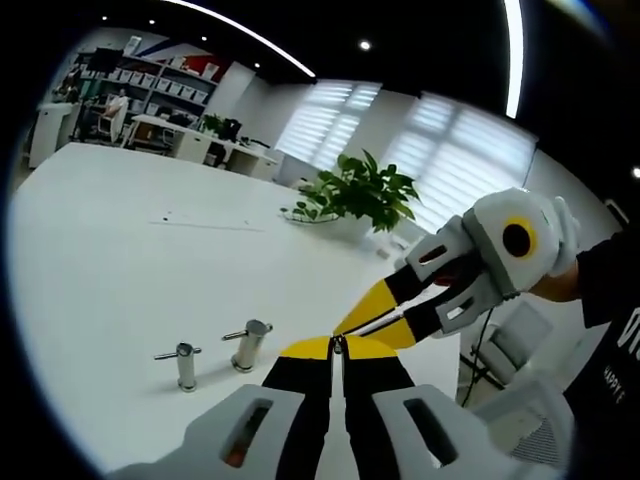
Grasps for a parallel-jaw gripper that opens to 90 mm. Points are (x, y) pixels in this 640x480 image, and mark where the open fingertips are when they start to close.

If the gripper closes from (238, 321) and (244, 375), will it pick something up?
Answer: Yes

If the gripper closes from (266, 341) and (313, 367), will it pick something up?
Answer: No

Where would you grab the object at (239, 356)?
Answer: [[207, 344], [275, 345]]

